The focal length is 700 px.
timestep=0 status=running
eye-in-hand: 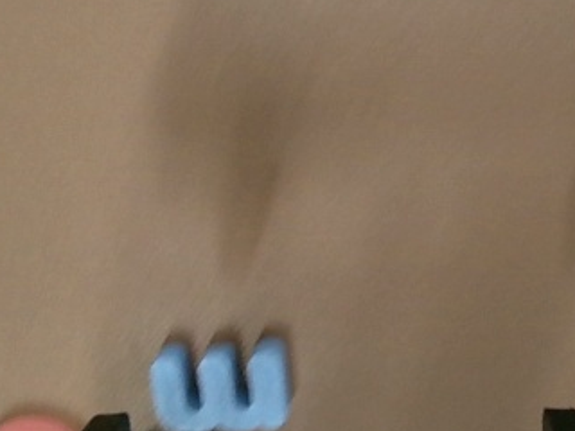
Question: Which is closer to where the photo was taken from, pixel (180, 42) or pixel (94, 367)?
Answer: pixel (180, 42)

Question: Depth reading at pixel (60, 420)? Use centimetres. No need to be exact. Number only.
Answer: 22

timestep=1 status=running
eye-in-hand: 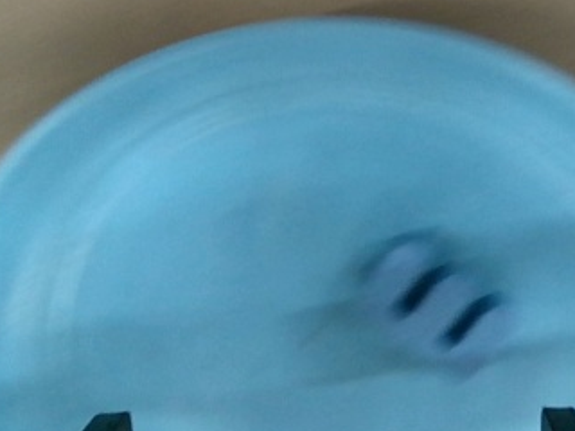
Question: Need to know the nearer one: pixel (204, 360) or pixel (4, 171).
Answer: pixel (4, 171)

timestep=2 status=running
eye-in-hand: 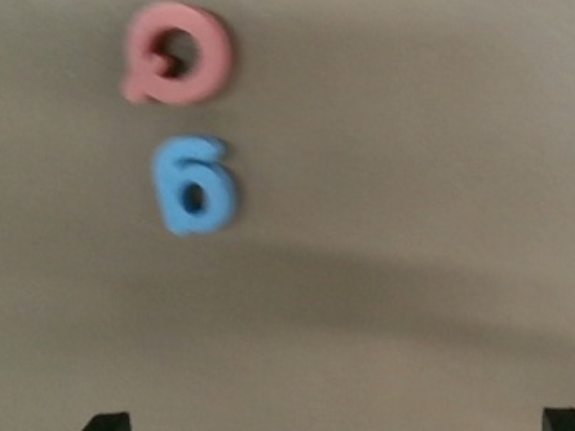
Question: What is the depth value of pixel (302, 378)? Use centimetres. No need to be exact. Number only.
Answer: 26

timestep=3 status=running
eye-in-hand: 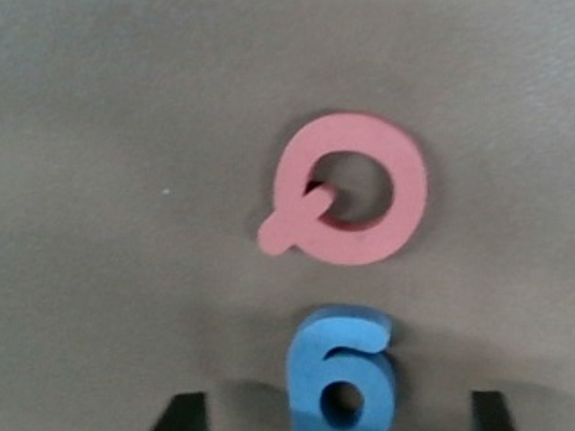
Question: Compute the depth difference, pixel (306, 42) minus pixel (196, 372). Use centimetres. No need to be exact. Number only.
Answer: -2

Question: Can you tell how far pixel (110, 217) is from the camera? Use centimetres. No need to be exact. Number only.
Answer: 16

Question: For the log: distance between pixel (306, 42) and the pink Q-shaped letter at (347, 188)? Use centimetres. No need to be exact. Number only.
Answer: 3

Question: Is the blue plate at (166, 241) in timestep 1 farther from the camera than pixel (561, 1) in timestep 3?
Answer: Yes.

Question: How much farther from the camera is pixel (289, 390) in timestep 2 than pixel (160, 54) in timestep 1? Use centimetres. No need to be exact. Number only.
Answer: 12

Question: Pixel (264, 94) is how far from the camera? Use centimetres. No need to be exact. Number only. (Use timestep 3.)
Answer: 15

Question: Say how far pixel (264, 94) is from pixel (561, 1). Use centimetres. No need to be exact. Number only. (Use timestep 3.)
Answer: 7

